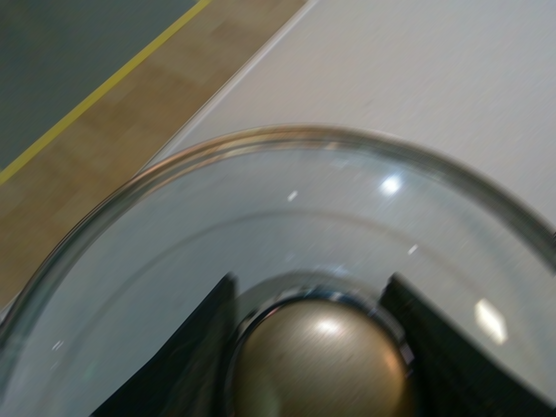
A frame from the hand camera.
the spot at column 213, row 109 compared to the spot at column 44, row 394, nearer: The spot at column 44, row 394.
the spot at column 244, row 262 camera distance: 17.9 centimetres.
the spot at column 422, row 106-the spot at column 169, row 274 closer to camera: The spot at column 169, row 274.
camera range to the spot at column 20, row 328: 13.4 centimetres.
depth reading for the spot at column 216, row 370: 7.4 centimetres.
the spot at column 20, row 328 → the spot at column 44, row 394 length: 3.0 centimetres.
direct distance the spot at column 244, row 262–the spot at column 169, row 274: 3.8 centimetres.
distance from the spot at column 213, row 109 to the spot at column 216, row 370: 20.5 centimetres.
